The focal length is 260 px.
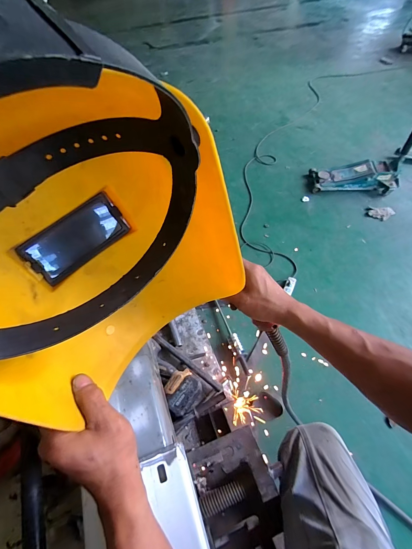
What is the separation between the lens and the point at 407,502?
1.07 metres

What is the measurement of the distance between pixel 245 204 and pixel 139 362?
72.85 inches

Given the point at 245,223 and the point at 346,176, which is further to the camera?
the point at 346,176

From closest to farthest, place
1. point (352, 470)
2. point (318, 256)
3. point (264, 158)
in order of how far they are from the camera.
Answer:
point (352, 470), point (318, 256), point (264, 158)

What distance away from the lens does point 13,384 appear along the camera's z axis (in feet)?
0.69

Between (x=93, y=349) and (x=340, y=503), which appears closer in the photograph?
(x=93, y=349)

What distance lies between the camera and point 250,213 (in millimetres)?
2033

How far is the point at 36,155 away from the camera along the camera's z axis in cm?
20.6

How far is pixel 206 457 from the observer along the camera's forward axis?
1.738 feet

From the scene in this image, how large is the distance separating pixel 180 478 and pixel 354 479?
0.32 meters

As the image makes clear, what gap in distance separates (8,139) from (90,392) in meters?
0.24

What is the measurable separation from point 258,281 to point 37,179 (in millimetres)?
283

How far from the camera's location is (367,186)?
2.20 meters

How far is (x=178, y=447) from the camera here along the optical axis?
14.43 inches

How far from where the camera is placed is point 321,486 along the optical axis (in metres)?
0.43

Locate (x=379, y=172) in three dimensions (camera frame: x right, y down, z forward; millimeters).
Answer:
(1430, -845, 2186)

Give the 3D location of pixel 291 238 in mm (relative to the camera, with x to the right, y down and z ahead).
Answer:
(604, -257, 1877)

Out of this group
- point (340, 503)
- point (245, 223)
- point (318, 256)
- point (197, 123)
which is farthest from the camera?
point (245, 223)

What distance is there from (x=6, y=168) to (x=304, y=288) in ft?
5.31

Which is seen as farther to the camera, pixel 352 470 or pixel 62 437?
pixel 352 470

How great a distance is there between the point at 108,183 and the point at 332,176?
239.2cm

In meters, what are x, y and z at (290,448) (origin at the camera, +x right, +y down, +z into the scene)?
(0.157, 0.323, 0.491)

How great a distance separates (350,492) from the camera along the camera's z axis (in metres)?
0.43
